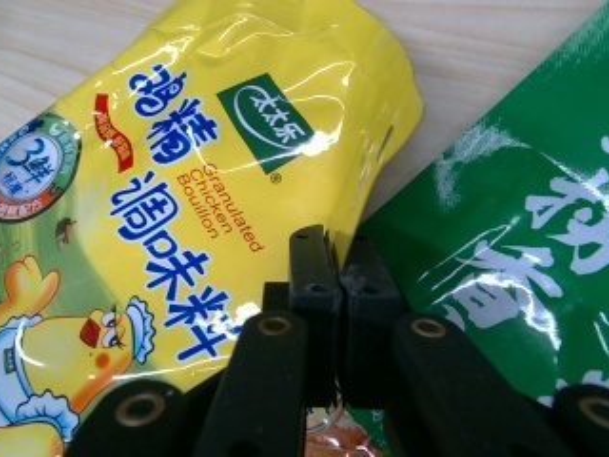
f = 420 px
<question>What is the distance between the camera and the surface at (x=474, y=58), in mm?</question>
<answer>129</answer>
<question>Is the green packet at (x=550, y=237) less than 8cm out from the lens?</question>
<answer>No</answer>
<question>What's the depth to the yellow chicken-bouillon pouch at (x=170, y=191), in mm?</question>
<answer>105</answer>
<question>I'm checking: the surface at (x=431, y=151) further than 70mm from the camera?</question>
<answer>Yes</answer>
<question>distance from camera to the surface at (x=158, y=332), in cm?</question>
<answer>11.3</answer>
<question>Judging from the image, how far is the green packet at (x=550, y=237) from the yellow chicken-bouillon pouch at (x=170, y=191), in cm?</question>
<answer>9.4</answer>
